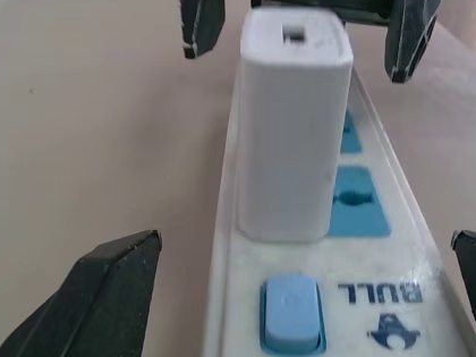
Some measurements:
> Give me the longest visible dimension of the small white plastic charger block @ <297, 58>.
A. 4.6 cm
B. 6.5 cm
B. 6.5 cm
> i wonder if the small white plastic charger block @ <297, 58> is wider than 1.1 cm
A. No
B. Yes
B. Yes
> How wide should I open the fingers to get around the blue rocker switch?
1.3 cm
